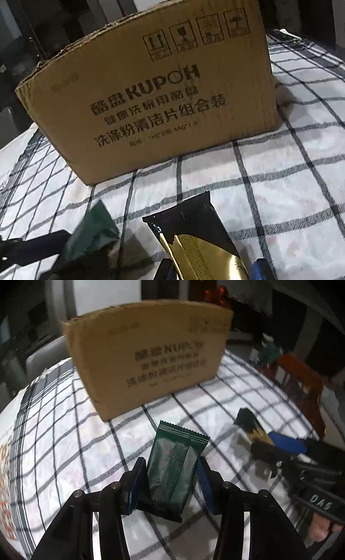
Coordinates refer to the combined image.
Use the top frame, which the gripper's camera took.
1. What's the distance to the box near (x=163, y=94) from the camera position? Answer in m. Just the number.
0.213
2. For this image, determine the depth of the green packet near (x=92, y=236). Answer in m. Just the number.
0.154
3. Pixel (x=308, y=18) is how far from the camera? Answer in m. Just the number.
2.548
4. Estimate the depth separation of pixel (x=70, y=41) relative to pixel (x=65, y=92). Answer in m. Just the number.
3.200
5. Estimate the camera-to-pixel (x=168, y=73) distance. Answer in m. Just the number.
0.201
